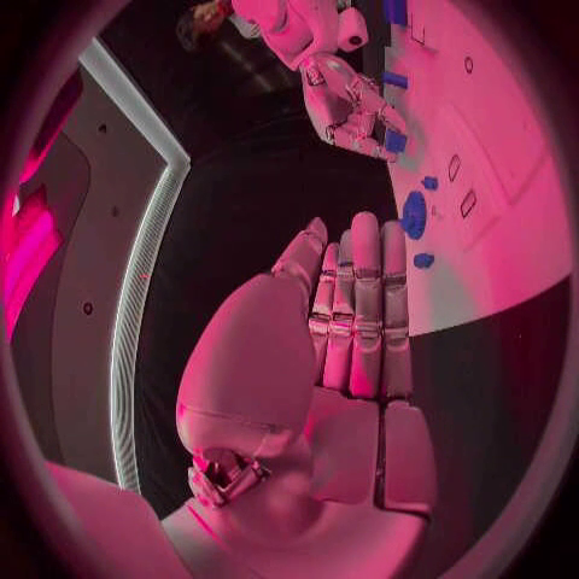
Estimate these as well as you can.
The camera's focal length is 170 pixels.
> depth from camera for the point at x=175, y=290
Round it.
approximately 81 cm
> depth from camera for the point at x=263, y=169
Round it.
approximately 88 cm
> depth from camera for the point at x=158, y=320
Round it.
approximately 79 cm
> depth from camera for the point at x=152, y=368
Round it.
approximately 72 cm
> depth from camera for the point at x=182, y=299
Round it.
approximately 77 cm
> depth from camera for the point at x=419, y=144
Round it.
approximately 15 cm
